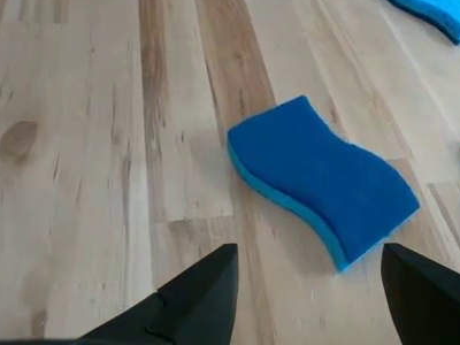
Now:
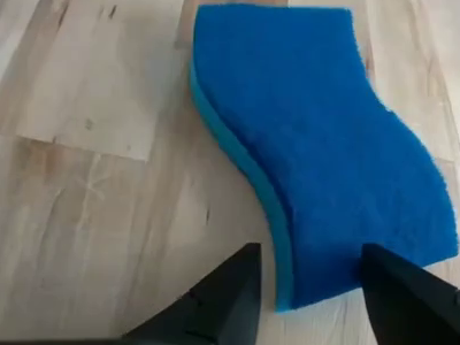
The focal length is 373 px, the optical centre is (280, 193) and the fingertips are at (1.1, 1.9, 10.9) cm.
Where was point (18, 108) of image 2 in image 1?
[162, 207]
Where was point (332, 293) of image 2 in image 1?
[361, 252]
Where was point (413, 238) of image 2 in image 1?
[392, 212]
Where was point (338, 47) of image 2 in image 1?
[310, 121]
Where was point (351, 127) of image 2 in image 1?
[337, 162]
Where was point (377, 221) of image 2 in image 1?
[367, 209]
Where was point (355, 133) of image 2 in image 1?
[341, 165]
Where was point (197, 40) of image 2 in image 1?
[239, 144]
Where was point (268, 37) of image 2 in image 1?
[275, 128]
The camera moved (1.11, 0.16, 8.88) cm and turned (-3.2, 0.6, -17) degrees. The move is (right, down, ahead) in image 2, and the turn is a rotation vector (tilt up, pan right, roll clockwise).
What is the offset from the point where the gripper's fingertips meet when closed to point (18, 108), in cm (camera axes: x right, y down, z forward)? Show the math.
In image 1: (162, 207)
Lens distortion: small
With the camera's turn undone = (162, 207) rotated by (3.2, -0.6, 17) degrees = (162, 151)
Disparity in x = 162 - 18 = 144 px
Pixels from centre = 162 - 280 = -118 px
Depth = (focal length * move right - pixels from centre * move ahead) / disparity = (373 * 1.11 - (-118) * 8.88) / 144 = (414.03 - (-1047.84)) / 144 = 1461.87 / 144 = 10.2 cm
Right of the camera = (x - centre x) * depth / focal length = (18 - 280) * 10.2 / 373 = -7.2 cm
Down from the camera = (y - centre y) * depth / focal length = (108 - 193) * 10.2 / 373 = -2.3 cm
From the fingertips = (right, down, depth) - fingertips = (-7.2, -2.3, 10.2) - (1.1, 1.9, 10.9) = (-8.3, -4.2, -0.7) cm
Would the fingertips close on that exact spot? no
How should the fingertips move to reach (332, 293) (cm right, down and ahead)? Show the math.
In image 1: (361, 252)
Lens distortion: small
With the camera's turn undone = (361, 252) rotated by (3.2, -0.6, 17) degrees = (339, 251)
Disparity in y = 251 - 293 = -42 px
Pixels from centre = 251 - 193 = 58 px
Depth = (focal length * move down - pixels from centre * move ahead) / disparity = (373 * 0.16 - 58 * 8.88) / (-42) = (59.68 - 515.04) / (-42) = -455.36 / (-42) = 10.8 cm
Right of the camera = (x - centre x) * depth / focal length = (332 - 280) * 10.8 / 373 = 1.5 cm
Down from the camera = (y - centre y) * depth / focal length = (293 - 193) * 10.8 / 373 = 2.9 cm
From the fingertips = (right, down, depth) - fingertips = (1.5, 2.9, 10.8) - (1.1, 1.9, 10.9) = (0.4, 1.0, -0.1) cm
Would the fingertips close on that exact spot? yes
